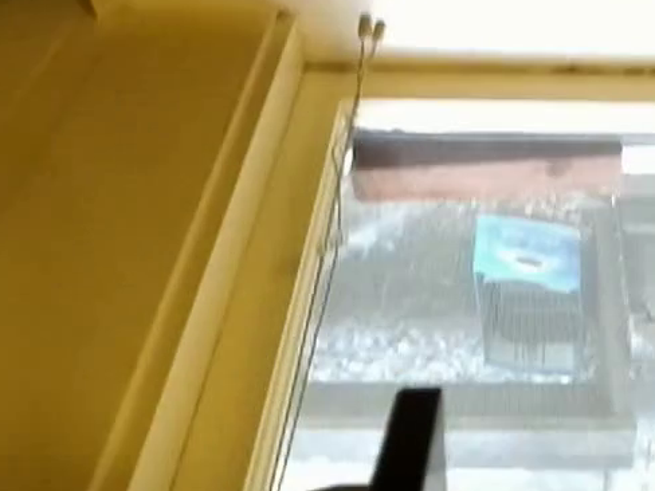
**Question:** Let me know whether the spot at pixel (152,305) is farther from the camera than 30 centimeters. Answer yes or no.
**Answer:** Yes.

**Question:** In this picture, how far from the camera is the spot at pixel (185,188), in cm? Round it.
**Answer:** About 64 centimeters.

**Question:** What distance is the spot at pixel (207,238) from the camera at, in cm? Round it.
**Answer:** About 60 centimeters.

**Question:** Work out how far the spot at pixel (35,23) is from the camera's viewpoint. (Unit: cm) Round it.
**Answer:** About 83 centimeters.

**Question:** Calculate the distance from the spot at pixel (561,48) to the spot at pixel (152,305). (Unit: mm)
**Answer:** About 411 millimeters.

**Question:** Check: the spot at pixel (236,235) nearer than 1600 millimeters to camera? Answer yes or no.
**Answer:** Yes.

